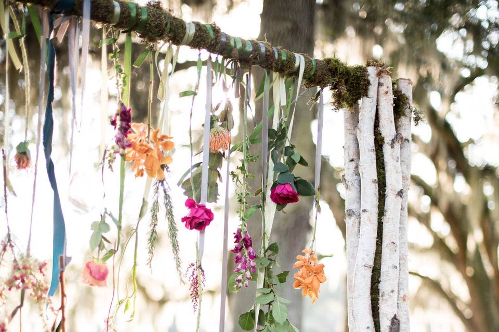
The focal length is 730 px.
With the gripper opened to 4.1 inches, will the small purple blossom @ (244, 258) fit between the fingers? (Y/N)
Y
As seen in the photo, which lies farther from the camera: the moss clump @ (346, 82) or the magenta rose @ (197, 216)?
the moss clump
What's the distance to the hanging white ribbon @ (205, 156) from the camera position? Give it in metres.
1.445 metres
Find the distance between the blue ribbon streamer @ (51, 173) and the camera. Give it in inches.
53.5 inches
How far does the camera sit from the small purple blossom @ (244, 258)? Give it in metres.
1.526 metres
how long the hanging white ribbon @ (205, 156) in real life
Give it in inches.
16.5 inches
